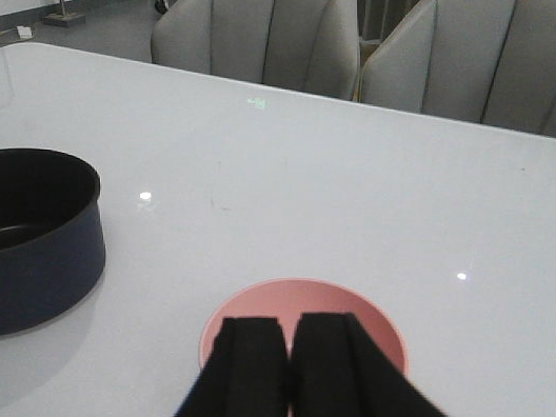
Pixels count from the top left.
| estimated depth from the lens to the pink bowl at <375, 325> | 37.0 centimeters |
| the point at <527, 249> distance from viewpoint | 53.9 centimeters |
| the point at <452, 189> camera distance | 64.0 centimeters |
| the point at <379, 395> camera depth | 7.4 centimeters |
